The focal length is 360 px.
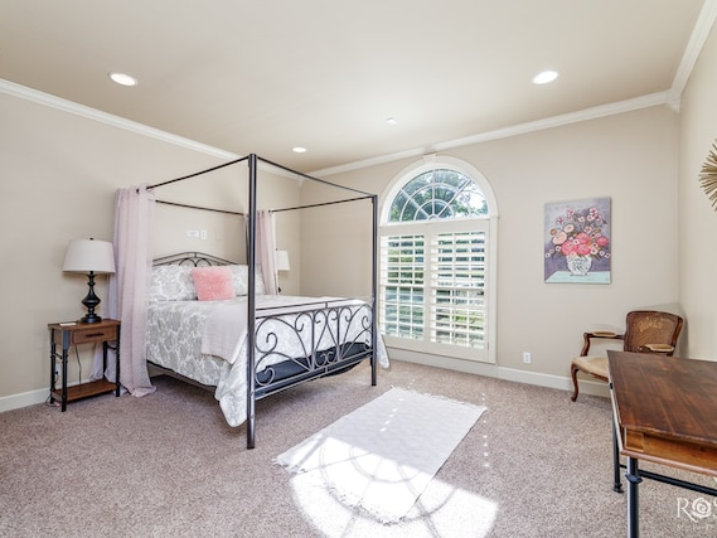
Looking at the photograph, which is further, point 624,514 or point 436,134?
point 436,134

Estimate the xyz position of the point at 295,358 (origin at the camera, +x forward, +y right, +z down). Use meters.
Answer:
(2.79, -0.49, 0.69)

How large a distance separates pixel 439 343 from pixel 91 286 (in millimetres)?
3607

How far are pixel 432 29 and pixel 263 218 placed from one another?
114 inches

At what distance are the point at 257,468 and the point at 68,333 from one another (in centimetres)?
206

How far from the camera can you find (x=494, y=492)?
74.7 inches

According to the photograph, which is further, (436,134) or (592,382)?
(436,134)

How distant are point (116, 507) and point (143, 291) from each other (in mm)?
1971

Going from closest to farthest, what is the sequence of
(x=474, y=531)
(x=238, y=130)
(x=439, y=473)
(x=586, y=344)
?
(x=474, y=531)
(x=439, y=473)
(x=586, y=344)
(x=238, y=130)

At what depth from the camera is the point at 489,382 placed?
3752mm

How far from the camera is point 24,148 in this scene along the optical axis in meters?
3.01

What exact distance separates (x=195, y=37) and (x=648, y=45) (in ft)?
9.77

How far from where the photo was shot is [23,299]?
3.01m

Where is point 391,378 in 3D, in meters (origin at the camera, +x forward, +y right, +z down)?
(3.87, 0.35, 1.18)

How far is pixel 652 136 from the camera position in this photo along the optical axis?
3.13 meters

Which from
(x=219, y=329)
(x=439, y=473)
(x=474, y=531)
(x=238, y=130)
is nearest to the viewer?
(x=474, y=531)

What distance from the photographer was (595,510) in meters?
1.75

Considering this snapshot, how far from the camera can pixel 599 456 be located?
2251 mm

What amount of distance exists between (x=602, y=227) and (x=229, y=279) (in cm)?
375

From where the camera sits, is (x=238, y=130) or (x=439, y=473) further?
(x=238, y=130)

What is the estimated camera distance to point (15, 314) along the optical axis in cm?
297

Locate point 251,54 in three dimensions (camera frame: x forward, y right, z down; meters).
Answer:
(2.52, -0.75, -1.51)

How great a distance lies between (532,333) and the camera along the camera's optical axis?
3709 millimetres
